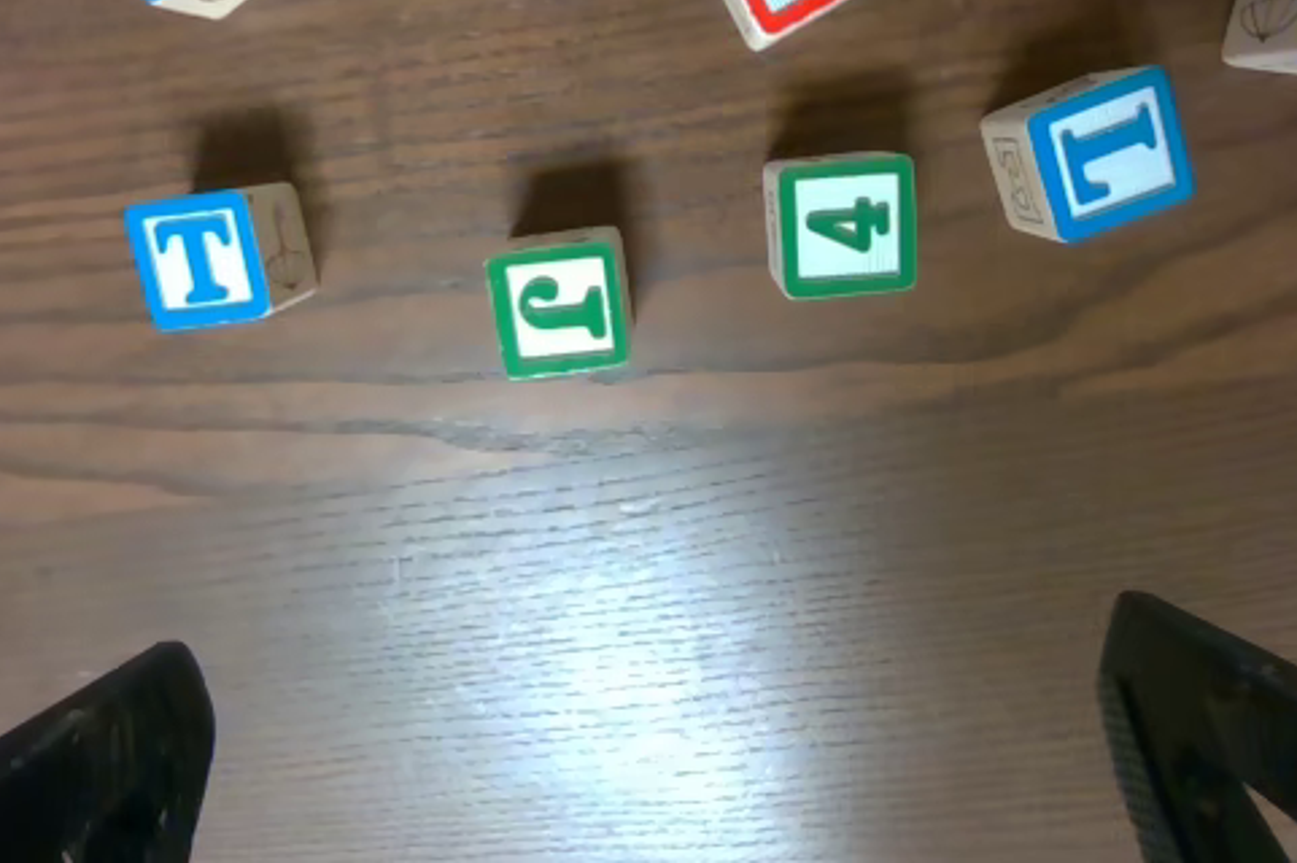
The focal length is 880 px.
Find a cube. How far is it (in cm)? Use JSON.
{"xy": [1088, 146], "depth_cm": 18.7}
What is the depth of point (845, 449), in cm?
24.0
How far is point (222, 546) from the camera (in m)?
0.258
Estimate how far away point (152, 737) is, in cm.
8.5
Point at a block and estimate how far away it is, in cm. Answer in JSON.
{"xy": [219, 241], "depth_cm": 20.2}
